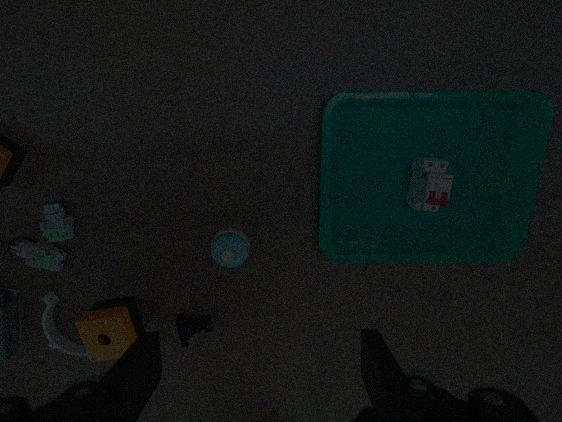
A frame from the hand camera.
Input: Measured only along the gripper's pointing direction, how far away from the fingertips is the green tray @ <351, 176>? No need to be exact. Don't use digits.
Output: thirty-nine centimetres
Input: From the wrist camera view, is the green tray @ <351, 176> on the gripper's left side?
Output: no
